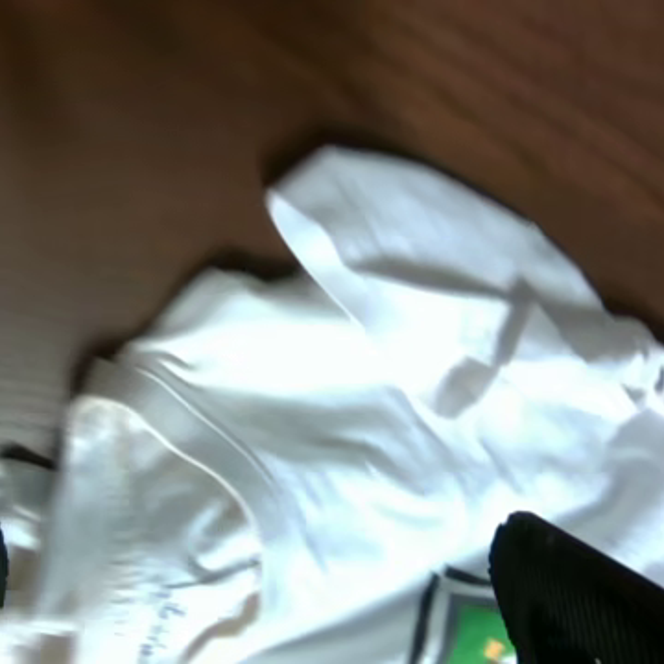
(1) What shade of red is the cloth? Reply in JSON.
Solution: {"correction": "The cloth is not red", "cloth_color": "white"}
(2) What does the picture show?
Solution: A crumpled white garment lies on a dark brown wooden surface, with black gripper parts at the edges of the view.
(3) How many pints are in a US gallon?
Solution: There are 8 US pints in a US gallon.
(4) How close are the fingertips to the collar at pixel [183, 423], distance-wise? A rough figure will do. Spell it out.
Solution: Fourteen centimetres.
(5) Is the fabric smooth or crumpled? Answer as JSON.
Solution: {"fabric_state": "crumpled"}
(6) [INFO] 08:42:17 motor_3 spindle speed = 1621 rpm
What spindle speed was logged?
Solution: The logged spindle speed was 1621 rpm.
